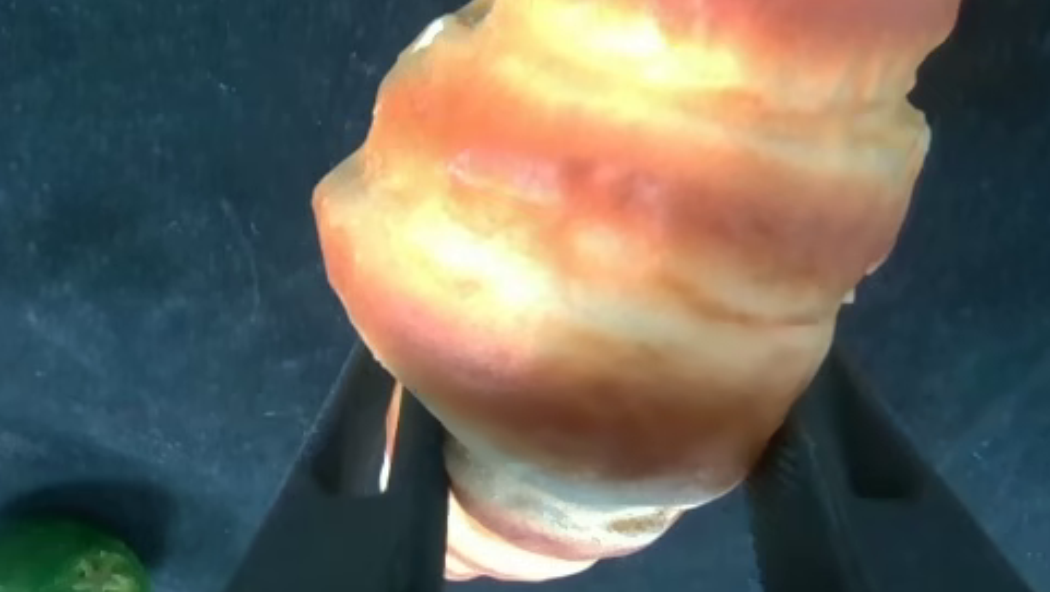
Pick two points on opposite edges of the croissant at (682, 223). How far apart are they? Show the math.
True size ≈ 5.8 cm
Edge pixels: (407, 50), (834, 319)
Apparent size = √((834 - 407)² + (319 - 50)²) = 505 px
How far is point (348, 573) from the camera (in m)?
0.07
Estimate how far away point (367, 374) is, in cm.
9.3
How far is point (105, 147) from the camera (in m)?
0.11
